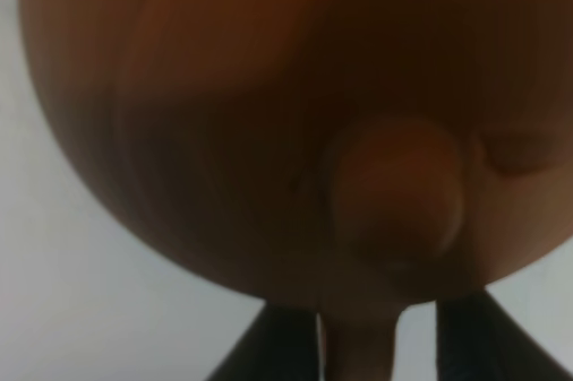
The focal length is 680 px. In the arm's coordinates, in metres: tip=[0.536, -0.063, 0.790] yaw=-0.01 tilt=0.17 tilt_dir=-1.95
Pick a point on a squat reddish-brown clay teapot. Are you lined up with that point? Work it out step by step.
Squat reddish-brown clay teapot: at (356, 84)
Spot straight below the gripper: (368, 309)
Error right in the picture ≈ -0.003 m
Error up in the picture ≈ 0.053 m
Picture right, in the arm's axes = (cos(yaw), sin(yaw)) = (cos(-0.01), sin(-0.01)) = (1.000, -0.010)
Picture up, in the arm's axes = (-sin(yaw), cos(yaw)) = (0.010, 1.000)
Move = error right × picture right + error up × picture up = -0.003 × (1.000, -0.010) + 0.053 × (0.010, 1.000) = (-0.002, 0.053) m
New position = tip + move = (0.536, -0.063) + (-0.002, 0.053) = (0.534, -0.010) m
Distance to move = √((-0.002)² + 0.053²) = 0.053 m
Lined up (within 0.02 m)? 0.053 ≥ 0.02, so no
